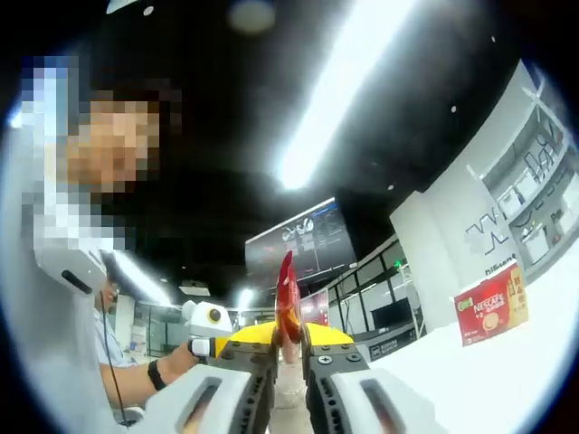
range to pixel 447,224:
211 centimeters
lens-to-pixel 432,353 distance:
42 centimeters
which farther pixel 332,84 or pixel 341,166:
pixel 341,166
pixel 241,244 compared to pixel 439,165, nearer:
pixel 439,165
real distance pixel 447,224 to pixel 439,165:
88 centimeters
